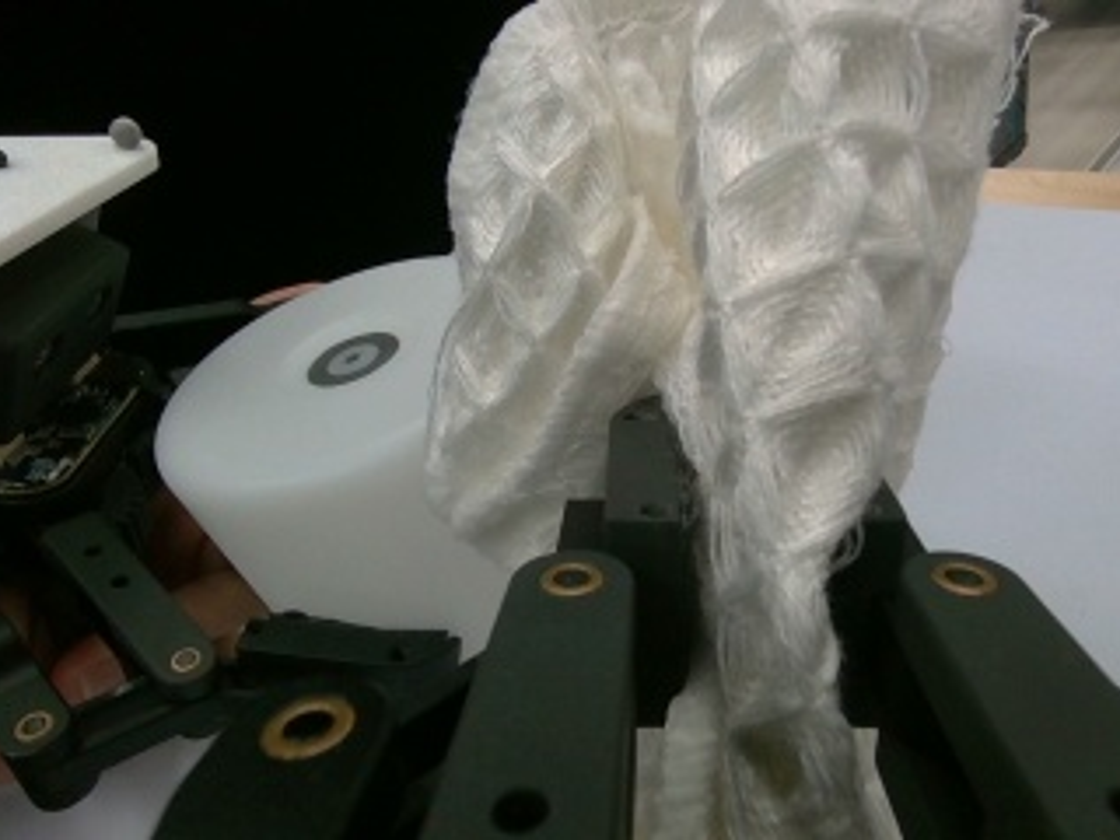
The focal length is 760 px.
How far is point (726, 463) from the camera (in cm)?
8.1
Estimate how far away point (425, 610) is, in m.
0.16
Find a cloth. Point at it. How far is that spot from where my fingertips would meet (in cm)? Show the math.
Where the fingertips would meet: at (720, 463), depth ~ 11.2 cm
Cloth: at (743, 316), depth ~ 7.7 cm
Forward = object depth - fingertip depth = 7.7 - 11.2 = -3.5 cm
Right of the fingertips ~ 0.0 cm
Down from the fingertips ~ -1.7 cm
Total distance = sqrt(forward**2 + right**2 + down**2) = sqrt((-3.5)**2 + 0.0**2 + (-1.7)**2) = 3.9 cm
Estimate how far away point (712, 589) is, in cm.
8.2
